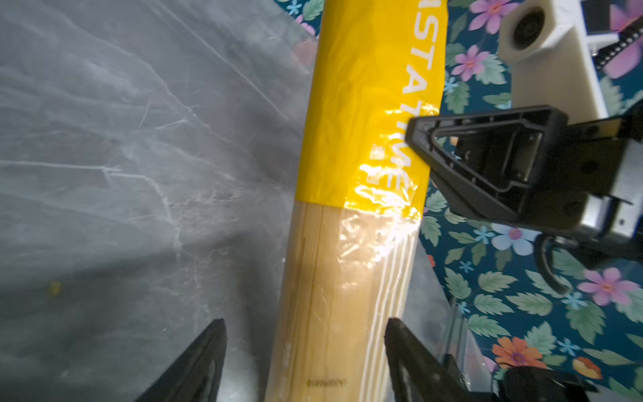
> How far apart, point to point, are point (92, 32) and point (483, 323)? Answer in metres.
0.804 meters
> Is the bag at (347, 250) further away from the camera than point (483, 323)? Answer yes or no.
No
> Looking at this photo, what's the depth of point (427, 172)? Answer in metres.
0.140 meters from the camera.
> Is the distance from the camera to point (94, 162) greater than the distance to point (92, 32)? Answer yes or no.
No
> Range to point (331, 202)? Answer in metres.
The depth is 0.123 meters.
